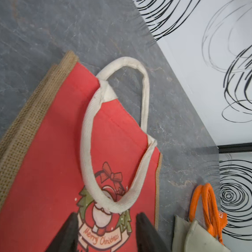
gripper to the white handle at [88, 141] move?? left right up down fwd back
In metres, please. Round it. left by 0.02 / up by 0.00 / forward by 0.09
